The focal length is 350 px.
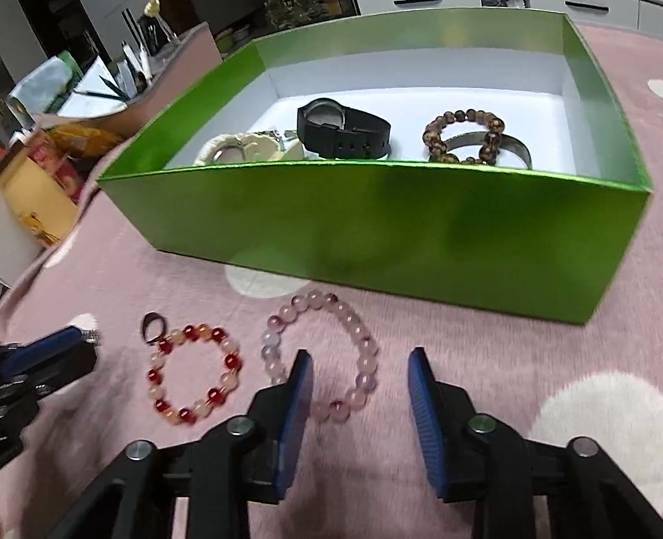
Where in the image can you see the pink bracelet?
(362,361)

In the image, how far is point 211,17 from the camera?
2.391 meters

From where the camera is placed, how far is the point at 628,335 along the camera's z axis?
0.341 ft

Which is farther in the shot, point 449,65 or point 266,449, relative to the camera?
point 449,65

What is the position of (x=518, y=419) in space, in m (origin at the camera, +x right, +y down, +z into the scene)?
(0.067, 0.055, 0.106)

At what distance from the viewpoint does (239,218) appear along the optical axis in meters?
0.149

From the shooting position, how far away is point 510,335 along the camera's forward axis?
12.6 centimetres

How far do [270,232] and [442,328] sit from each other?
83 mm

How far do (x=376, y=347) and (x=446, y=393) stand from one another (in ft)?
0.174

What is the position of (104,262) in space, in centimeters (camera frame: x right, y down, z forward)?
(-20.3, -0.6, 26.4)

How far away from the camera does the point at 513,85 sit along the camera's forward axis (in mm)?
221

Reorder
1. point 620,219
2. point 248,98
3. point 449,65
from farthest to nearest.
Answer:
point 248,98, point 449,65, point 620,219

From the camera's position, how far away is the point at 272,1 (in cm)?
146.5

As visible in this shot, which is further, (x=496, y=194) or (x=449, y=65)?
(x=449, y=65)

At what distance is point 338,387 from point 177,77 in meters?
0.459

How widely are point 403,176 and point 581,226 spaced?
5.3cm

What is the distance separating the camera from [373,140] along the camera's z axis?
0.641 ft

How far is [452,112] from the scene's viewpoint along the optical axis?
0.227 meters

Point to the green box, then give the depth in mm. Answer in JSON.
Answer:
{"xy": [396, 225], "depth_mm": 114}
